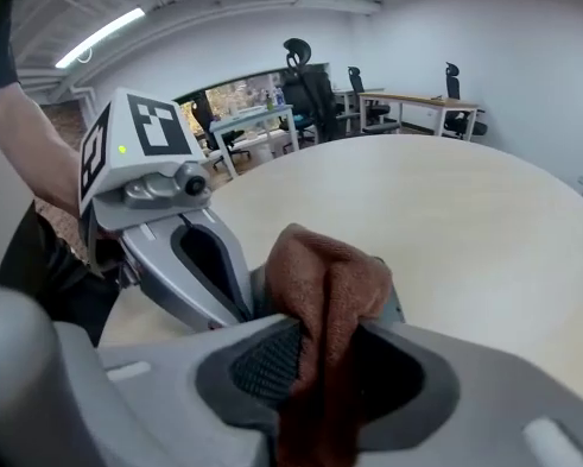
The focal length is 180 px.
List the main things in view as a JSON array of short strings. ["brown cloth", "gripper jaws in the foreground", "second gripper with fiducial markers", "person's arm", "pale tabletop", "desks", "black office chairs", "ceiling light"]
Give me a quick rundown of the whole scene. A wrist or hand-held gripper camera looks across a pale round-edged table in a white-walled office. A second gripper with black-and-white fiducial markers comes in from the left, with a person's arm behind it, and a brown cloth is at the jaws in front. Desks and black office chairs stand in the background.
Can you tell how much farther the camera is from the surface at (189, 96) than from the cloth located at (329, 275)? Roughly 251 centimetres farther from the camera.
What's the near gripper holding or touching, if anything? It has a brown cloth between its jaws.
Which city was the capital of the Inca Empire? Cusco
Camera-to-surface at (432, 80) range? Estimated at 171 centimetres.
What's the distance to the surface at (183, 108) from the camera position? 264 centimetres, roughly.
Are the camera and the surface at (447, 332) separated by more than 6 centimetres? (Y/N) Y
